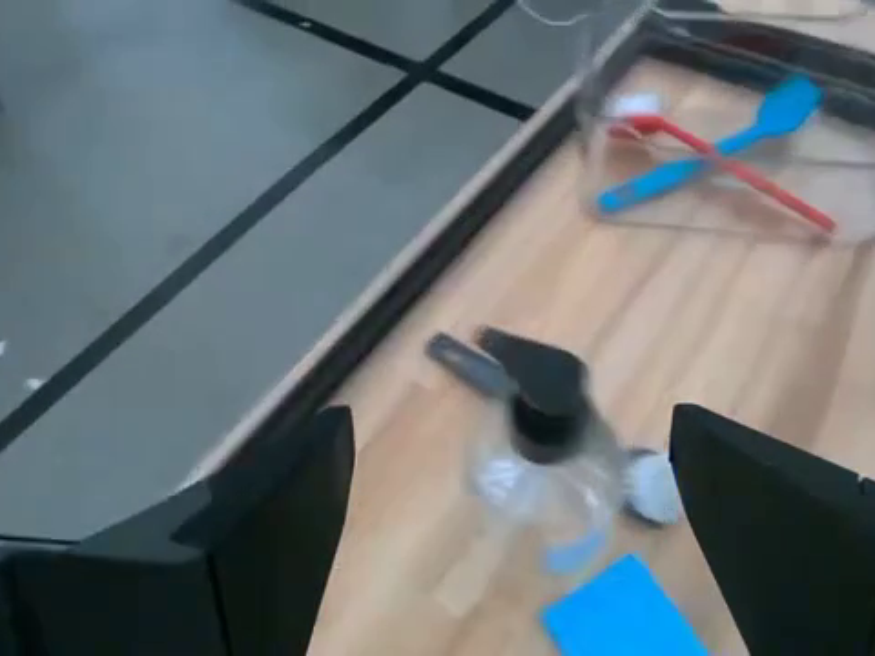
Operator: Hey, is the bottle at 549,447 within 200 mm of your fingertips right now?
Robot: yes
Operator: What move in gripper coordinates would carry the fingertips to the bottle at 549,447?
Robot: 19 mm to the right, 50 mm down, 80 mm forward
